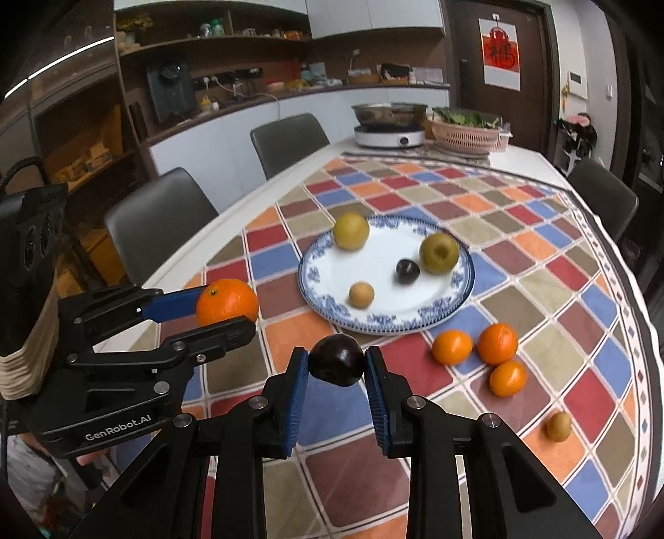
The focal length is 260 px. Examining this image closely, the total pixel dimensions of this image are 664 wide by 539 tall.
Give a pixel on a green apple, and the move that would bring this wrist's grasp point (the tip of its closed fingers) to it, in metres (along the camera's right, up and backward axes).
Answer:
(438, 253), offset (0.114, 0.073, -0.141)

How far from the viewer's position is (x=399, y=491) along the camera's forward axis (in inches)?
5.48

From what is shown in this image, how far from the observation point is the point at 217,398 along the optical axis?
0.700 ft

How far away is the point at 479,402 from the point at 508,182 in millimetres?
568

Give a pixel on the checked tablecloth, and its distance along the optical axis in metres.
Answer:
[518,307], 0.239 metres

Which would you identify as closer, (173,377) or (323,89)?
(173,377)

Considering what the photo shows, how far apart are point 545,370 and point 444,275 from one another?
0.163 m

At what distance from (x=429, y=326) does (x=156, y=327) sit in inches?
13.58

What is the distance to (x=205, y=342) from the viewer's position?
0.111 metres

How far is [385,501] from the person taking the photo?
135 mm

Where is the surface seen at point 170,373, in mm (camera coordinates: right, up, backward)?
(-69, -36, -86)

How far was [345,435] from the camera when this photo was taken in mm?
179

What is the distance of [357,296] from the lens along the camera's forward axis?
0.261 metres

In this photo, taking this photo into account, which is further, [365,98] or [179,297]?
[365,98]

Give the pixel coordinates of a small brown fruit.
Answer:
(559,426)

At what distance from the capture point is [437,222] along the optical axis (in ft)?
1.242

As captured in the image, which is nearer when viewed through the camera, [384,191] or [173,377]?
[173,377]

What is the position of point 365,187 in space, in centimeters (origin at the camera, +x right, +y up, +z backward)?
(6.3, 20.8, -50.8)

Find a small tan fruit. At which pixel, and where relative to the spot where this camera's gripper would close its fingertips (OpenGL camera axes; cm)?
(362, 294), offset (2.5, 2.7, -13.0)

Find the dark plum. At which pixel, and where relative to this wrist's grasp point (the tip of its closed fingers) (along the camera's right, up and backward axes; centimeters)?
(337, 361), offset (-0.1, 0.3, 1.9)

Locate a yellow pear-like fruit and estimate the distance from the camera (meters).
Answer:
(351, 230), 0.321 meters

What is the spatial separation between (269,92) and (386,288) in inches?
68.86

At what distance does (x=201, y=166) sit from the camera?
2.914 feet
